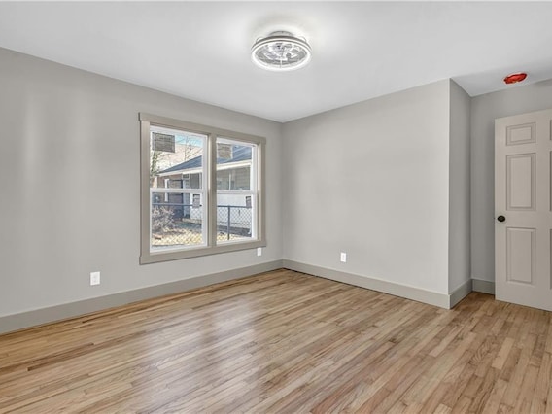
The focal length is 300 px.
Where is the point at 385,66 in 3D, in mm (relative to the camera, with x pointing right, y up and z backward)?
(1087, 1396, -2929)

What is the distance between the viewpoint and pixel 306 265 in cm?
471

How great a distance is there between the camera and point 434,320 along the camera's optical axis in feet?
9.38

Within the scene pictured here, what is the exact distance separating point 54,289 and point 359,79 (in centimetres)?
375

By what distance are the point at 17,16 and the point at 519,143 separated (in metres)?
4.75

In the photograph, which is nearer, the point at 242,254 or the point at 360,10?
the point at 360,10

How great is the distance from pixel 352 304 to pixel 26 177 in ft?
11.3

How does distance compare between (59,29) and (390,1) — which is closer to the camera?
(390,1)

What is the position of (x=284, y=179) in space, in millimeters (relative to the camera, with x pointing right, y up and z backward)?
(144, 477, -5100)

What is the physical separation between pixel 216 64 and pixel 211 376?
269 cm

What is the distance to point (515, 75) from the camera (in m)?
3.06

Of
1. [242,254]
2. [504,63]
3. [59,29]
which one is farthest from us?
[242,254]

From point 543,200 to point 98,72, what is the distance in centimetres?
486

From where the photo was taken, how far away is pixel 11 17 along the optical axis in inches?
86.7

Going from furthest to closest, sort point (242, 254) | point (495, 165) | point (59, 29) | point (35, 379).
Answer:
point (242, 254)
point (495, 165)
point (59, 29)
point (35, 379)

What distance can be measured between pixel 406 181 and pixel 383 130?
28.5 inches

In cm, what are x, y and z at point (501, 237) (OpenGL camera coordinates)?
(262, -35, -340)

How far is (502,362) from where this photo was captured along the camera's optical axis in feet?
6.89

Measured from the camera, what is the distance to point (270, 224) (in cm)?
495

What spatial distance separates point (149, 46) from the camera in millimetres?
2583

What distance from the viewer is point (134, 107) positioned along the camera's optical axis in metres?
3.41

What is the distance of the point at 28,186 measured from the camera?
2.76 meters

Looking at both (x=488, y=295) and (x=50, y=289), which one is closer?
(x=50, y=289)
